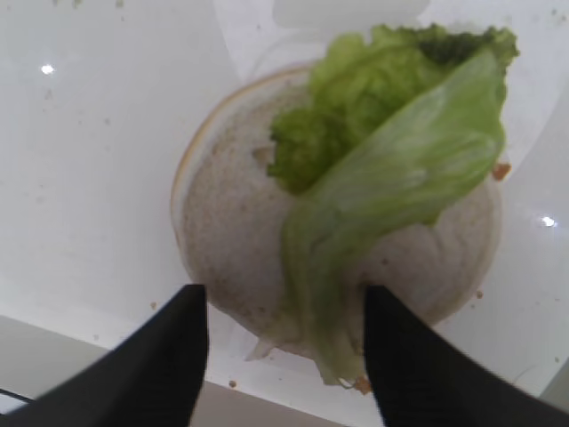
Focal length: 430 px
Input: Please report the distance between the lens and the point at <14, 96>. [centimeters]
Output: About 13.6 centimeters.
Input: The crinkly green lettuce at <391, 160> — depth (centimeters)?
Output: Close to 9.7 centimeters.
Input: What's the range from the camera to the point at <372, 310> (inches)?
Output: The depth is 4.3 inches.
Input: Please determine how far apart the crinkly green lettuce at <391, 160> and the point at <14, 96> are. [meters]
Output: It comes to 0.117 meters.
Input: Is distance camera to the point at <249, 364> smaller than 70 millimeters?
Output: No
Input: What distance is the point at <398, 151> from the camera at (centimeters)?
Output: Looks like 9.6 centimeters.
